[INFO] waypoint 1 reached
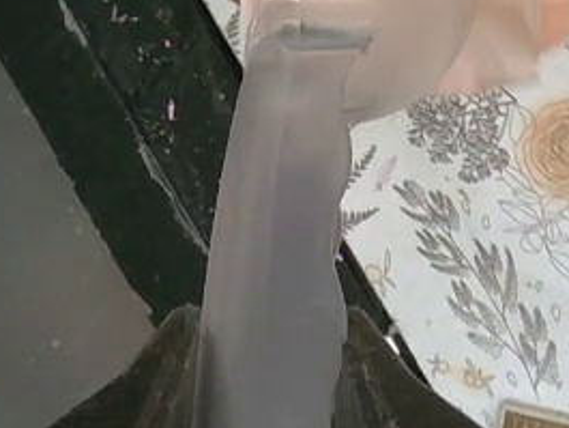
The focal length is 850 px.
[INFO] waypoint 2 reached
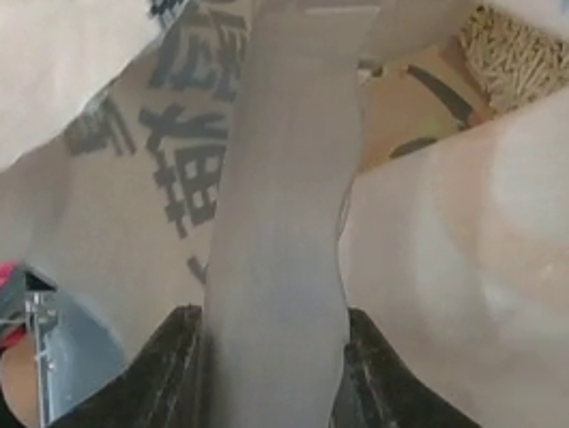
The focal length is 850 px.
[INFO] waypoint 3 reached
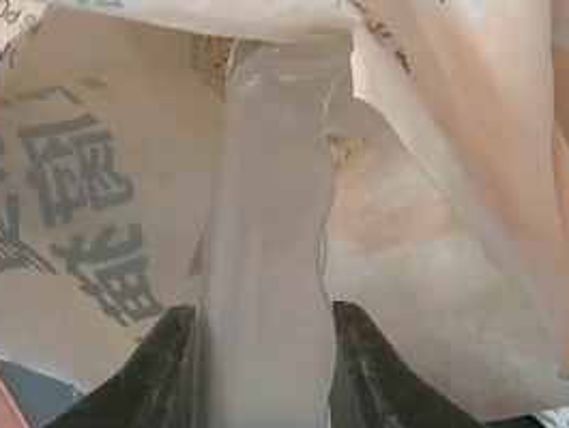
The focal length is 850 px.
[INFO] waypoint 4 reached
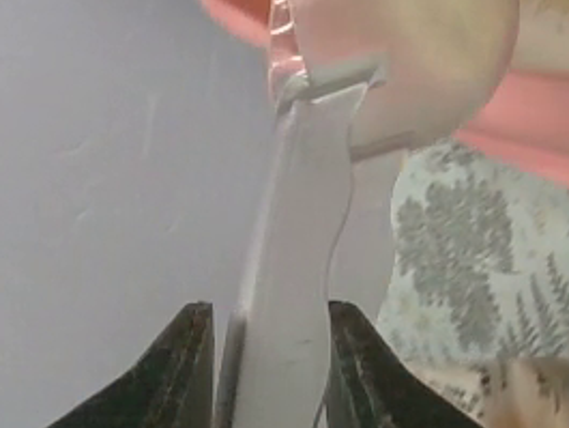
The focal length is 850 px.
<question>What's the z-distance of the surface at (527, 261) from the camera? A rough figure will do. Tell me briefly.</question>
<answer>Depth: 0.44 metres.</answer>
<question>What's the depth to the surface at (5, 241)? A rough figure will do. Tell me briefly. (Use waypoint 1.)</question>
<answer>Somewhere near 0.49 metres.</answer>
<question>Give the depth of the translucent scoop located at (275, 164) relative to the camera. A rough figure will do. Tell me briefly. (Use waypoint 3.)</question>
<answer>0.15 metres.</answer>
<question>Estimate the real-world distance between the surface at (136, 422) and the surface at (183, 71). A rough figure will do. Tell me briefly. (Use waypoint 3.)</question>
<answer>Looks like 0.13 metres.</answer>
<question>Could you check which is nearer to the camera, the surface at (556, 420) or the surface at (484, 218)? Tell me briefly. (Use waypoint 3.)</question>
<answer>The surface at (484, 218) is in front.</answer>
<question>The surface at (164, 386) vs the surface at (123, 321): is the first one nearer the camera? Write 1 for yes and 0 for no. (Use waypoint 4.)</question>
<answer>1</answer>
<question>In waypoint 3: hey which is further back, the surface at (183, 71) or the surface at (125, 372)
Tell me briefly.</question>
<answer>Probably the surface at (183, 71).</answer>
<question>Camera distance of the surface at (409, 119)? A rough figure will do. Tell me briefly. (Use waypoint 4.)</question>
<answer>Around 0.17 metres.</answer>
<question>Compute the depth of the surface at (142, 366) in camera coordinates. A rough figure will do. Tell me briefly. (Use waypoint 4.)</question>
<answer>I'd estimate 0.11 metres.</answer>
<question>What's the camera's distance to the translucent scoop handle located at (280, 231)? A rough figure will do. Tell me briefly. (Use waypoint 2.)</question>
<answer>I'd estimate 0.13 metres.</answer>
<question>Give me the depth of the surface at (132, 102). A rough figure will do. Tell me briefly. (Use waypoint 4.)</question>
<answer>I'd say 0.76 metres.</answer>
